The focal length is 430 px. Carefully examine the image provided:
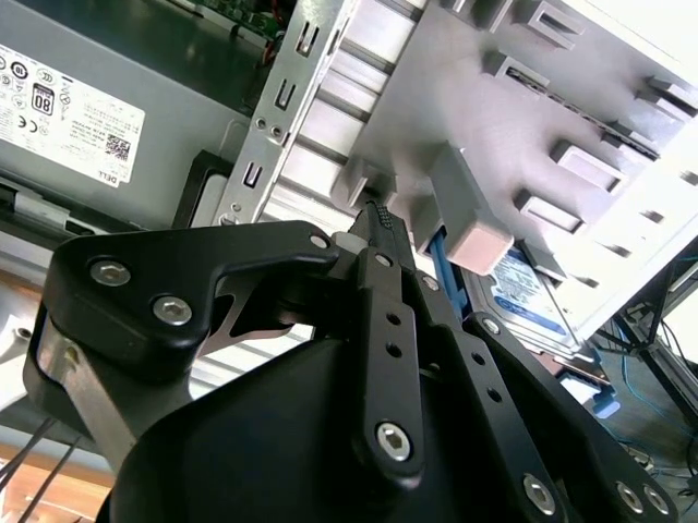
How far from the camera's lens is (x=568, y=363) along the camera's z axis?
262mm

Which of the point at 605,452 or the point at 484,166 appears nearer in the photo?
the point at 605,452

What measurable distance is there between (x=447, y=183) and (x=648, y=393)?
1750mm

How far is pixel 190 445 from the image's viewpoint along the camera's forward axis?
0.06 metres

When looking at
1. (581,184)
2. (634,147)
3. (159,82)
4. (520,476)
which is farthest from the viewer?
(581,184)

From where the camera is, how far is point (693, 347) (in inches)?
52.17

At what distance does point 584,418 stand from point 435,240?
0.26 meters

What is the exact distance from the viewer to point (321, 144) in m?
0.35

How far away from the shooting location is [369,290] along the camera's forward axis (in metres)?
0.10

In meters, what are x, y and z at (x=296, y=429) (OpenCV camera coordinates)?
(-0.008, 0.027, 0.069)

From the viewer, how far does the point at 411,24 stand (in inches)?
11.91

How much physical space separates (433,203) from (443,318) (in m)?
0.26

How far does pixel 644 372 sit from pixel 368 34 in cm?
170.9

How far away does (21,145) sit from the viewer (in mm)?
197

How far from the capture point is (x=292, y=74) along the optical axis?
164 millimetres

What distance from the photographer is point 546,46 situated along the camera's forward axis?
0.984 feet

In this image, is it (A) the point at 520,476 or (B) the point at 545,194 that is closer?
(A) the point at 520,476

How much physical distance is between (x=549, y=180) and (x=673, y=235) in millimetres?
138

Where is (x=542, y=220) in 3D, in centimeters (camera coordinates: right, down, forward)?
(16.2, -3.1, 35.9)

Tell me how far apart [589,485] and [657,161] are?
35.7 cm

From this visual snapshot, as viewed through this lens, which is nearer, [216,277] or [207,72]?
[216,277]

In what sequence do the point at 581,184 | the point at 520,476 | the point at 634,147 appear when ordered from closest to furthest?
the point at 520,476 < the point at 634,147 < the point at 581,184

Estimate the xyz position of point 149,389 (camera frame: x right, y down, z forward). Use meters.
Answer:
(-0.034, 0.023, 0.074)
